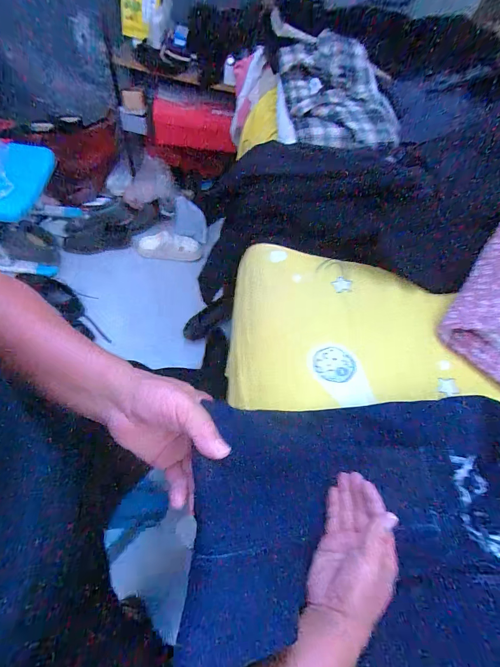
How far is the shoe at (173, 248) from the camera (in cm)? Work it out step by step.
Edges: (136, 242), (203, 249)
Physical span across the line of sight ≈ 28.3 cm
Span in pixels = √((203 - 136)² + (249 - 242)²) = 67 px
Focal length ≈ 320 px
Depth = focal length × physical span / span in pixels = 320 × 28.3 / 67 = 135.2 cm
